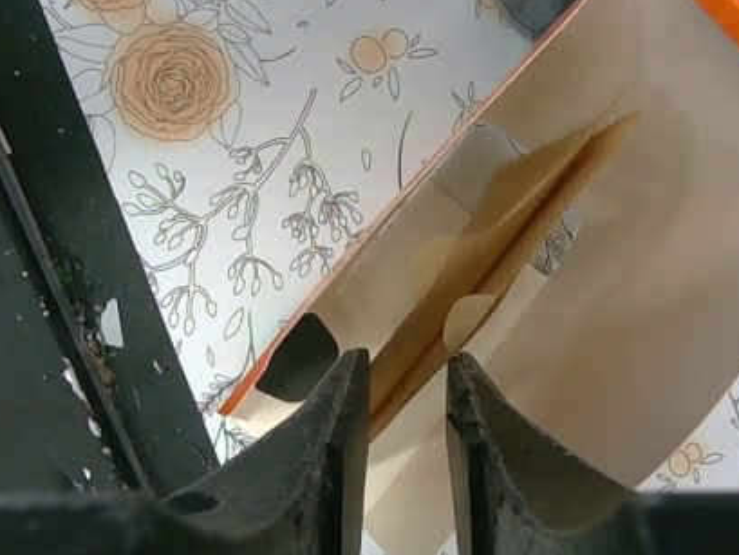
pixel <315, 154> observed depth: 9 inches
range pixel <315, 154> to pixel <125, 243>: 3 inches
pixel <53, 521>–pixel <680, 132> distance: 5 inches
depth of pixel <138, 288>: 10 inches
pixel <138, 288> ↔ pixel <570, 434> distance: 6 inches
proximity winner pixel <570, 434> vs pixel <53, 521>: pixel <53, 521>
